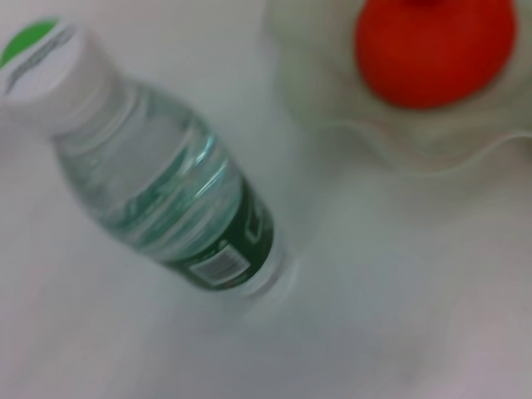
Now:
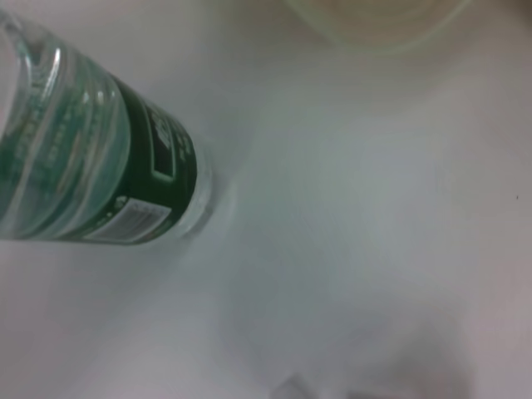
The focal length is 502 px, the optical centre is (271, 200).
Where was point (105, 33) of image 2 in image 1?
[221, 139]
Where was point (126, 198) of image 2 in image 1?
[226, 242]
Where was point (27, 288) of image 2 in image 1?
[118, 317]
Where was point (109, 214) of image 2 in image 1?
[212, 252]
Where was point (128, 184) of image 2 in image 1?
[229, 234]
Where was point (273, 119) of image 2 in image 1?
[336, 217]
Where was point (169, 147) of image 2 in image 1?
[259, 217]
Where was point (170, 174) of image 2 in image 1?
[256, 235]
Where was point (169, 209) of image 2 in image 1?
[249, 264]
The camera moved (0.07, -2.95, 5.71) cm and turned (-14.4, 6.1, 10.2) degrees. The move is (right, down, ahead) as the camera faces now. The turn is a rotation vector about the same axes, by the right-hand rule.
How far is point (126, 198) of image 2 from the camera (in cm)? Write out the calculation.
Same point in image 1: (226, 242)
Lens distortion: small
Corrected for the turn = (226, 242) rotated by (14.4, -6.1, -10.2) degrees = (168, 128)
Disparity in y = 128 - 198 = -70 px
Pixels from centre = 128 - 200 = -72 px
Depth = (focal length * move down - pixels from centre * move ahead) / disparity = (502 * (-2.95) - (-72) * 5.71) / (-70) = (-1480.9 - (-411.12)) / (-70) = -1069.78 / (-70) = 15.3 cm
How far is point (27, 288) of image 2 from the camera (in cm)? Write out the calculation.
Same point in image 1: (118, 317)
Lens distortion: small
Corrected for the turn = (118, 317) rotated by (14.4, -6.1, -10.2) degrees = (76, 221)
Disparity in y = 221 - 288 = -67 px
Pixels from centre = 221 - 200 = 21 px
Depth = (focal length * move down - pixels from centre * move ahead) / disparity = (502 * (-2.95) - 21 * 5.71) / (-67) = (-1480.9 - 119.91) / (-67) = -1600.81 / (-67) = 23.9 cm
